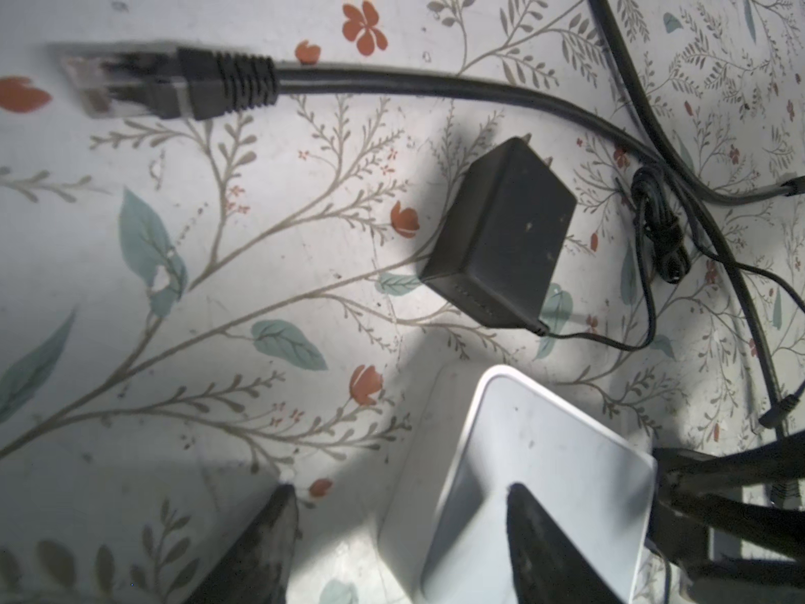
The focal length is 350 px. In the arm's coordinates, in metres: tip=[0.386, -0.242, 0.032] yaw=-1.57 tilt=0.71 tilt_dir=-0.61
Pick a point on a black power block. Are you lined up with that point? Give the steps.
Black power block: at (501, 240)
Where the gripper would land if lowered vertically: (373, 484)
Gap right in the image ≈ 0.030 m
Gap up in the image ≈ 0.071 m
Image right, in the arm's axes = (cos(yaw), sin(yaw)) = (cos(-1.57), sin(-1.57)) = (0.001, -1.000)
Image up, in the arm's axes = (-sin(yaw), cos(yaw)) = (1.000, 0.001)
Move = gap right * image right + gap up * image up = 0.030 * (0.001, -1.000) + 0.071 * (1.000, 0.001) = (0.071, -0.030) m
New position = tip + move = (0.386, -0.242) + (0.071, -0.030) = (0.457, -0.272) m
Length of the move = sqrt(0.071^2 + (-0.030)^2) = 0.077 m
Lined up (within 0.02 m)? 0.077 >= 0.02, so no
